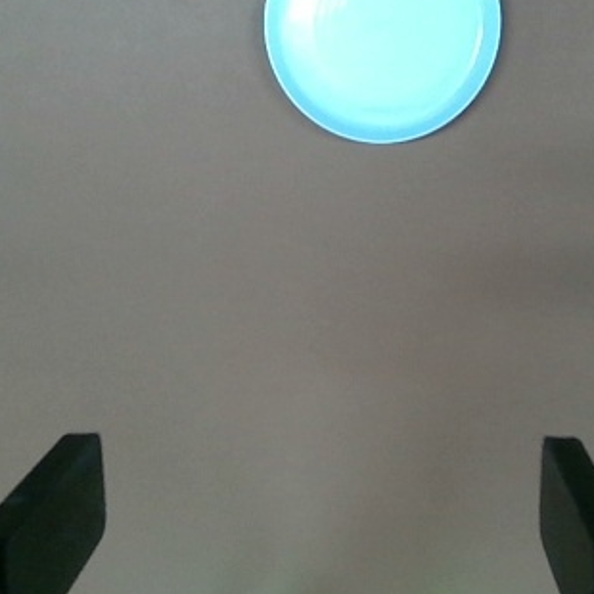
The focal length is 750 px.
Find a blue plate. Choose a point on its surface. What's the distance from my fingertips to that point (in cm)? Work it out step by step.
Where the fingertips would meet: at (321, 478), depth ≈ 16.4 cm
Blue plate: at (382, 8), depth ≈ 58.3 cm
Forward = object depth - fingertip depth = 58.3 - 16.4 = 41.9 cm
Right of the fingertips ≈ 2.1 cm
Down from the fingertips ≈ -21.1 cm
Total distance = √(forward² + right² + down²) = √(41.9² + 2.1² + (-21.1)²) = 47.0 cm
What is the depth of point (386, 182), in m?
0.617
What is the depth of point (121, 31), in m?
0.610
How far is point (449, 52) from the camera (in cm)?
58.6
